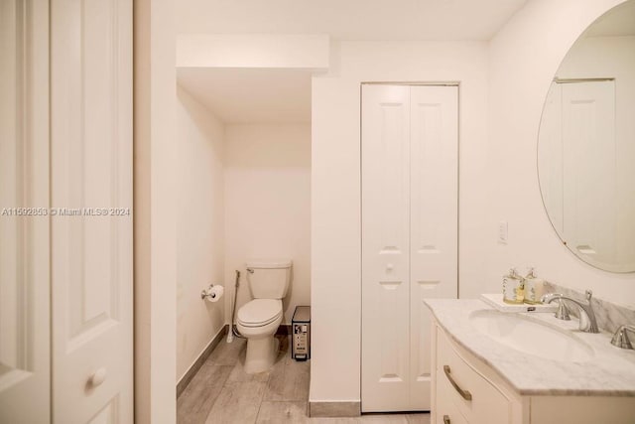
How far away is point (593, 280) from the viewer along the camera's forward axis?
106 cm

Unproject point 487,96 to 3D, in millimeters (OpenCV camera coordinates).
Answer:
(1109, -750, 1759)

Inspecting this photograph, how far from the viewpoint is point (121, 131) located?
2.43 feet

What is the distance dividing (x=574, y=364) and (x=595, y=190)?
2.23 ft

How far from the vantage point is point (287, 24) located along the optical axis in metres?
1.62

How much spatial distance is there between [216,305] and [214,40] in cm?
223

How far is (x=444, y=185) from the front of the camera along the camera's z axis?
69.6 inches

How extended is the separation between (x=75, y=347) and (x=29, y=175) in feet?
1.27

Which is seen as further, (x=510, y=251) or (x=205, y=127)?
(x=205, y=127)

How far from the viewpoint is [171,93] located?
93cm

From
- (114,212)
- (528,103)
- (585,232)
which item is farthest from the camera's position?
(528,103)

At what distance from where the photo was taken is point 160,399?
85 centimetres

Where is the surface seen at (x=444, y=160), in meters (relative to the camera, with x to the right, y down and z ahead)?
(0.83, -0.34, 1.77)

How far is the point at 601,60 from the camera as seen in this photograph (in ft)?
3.37

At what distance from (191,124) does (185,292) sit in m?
1.28

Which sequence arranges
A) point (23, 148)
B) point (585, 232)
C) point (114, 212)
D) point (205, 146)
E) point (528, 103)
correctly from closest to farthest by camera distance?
1. point (23, 148)
2. point (114, 212)
3. point (585, 232)
4. point (528, 103)
5. point (205, 146)

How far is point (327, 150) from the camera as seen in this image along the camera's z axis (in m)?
1.74

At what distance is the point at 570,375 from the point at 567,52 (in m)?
1.30

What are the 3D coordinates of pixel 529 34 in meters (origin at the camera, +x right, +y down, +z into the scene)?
(1.11, -0.93, 1.41)

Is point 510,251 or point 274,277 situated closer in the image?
point 510,251

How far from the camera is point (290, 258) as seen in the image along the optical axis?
9.44ft

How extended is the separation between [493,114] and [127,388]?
2197 mm

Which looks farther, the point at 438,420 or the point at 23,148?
the point at 438,420
